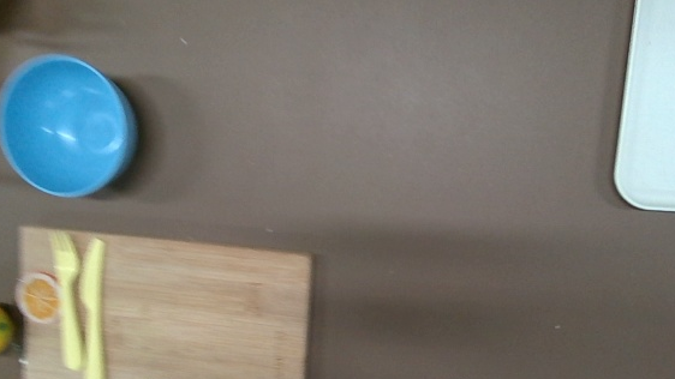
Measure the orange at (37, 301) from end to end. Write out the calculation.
Physical size ~ 5.7 cm
Endpoints: (37, 272), (37, 322)
Apparent size = 322 - 272 = 50 px
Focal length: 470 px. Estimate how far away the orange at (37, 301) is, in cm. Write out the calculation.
Distance = focal length * physical size / apparent size = 470 * 5.7 / 50 = 53.6 cm
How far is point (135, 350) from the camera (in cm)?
51.5
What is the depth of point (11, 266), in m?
0.539
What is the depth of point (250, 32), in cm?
46.9
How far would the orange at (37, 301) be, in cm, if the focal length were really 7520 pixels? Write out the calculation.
Distance = focal length * physical size / apparent size = 7520 * 5.7 / 50 = 857.3 cm
